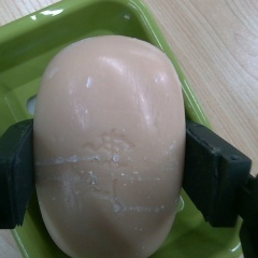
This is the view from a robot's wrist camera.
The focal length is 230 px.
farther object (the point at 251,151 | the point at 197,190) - The point at 251,151.
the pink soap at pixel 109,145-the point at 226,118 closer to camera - The pink soap at pixel 109,145.
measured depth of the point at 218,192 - 0.08m.
